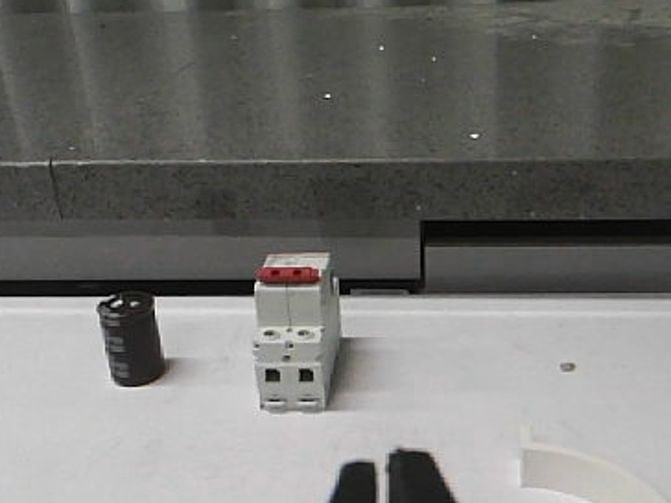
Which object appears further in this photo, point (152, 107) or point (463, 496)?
point (152, 107)

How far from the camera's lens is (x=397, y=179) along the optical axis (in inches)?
21.48

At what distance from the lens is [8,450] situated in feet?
1.522

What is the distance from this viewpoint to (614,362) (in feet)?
1.644

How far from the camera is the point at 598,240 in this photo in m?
0.570

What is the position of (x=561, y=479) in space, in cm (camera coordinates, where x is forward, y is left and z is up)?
(40.0, -10.1, -10.2)

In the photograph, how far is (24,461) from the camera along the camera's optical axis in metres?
0.453

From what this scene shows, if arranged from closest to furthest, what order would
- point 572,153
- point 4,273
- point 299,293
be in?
1. point 299,293
2. point 572,153
3. point 4,273

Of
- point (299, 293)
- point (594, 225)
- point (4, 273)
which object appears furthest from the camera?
point (4, 273)

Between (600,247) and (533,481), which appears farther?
(600,247)

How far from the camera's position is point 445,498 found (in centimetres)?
9.7

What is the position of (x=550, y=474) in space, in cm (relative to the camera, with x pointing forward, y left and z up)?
(40.2, -9.7, -10.0)

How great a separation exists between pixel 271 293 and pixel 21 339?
19.5 cm

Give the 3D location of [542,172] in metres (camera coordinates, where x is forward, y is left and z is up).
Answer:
(0.531, -0.122, 0.047)

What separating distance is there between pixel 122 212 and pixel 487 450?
0.277m

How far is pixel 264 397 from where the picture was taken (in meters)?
0.474

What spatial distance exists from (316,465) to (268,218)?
18.5cm

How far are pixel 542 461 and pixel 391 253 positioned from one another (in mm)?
217

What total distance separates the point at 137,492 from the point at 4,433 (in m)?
0.096

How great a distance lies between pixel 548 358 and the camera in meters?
0.510

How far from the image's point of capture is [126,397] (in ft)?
1.649

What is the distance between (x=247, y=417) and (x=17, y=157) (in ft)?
0.784

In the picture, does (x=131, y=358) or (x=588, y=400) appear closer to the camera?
(x=588, y=400)
